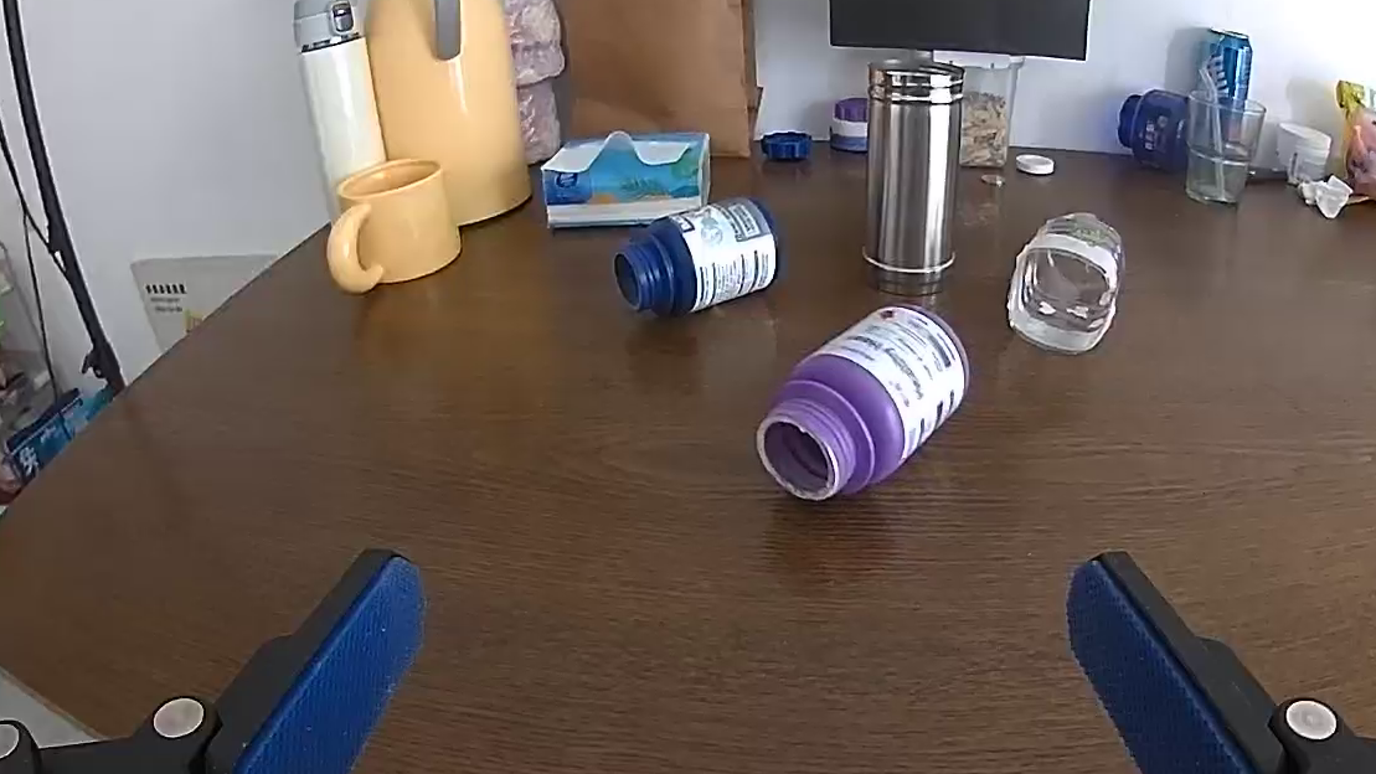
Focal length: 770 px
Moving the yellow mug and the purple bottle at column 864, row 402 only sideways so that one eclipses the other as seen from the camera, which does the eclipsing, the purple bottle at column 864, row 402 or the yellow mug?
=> the purple bottle
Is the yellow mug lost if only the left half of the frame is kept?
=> no
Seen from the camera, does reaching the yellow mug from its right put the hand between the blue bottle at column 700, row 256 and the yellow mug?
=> yes
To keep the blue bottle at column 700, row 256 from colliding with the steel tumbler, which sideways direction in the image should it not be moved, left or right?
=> right
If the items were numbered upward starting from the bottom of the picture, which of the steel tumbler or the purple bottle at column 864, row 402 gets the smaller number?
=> the purple bottle
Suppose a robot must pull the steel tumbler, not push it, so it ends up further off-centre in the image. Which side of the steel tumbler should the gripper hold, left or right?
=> right
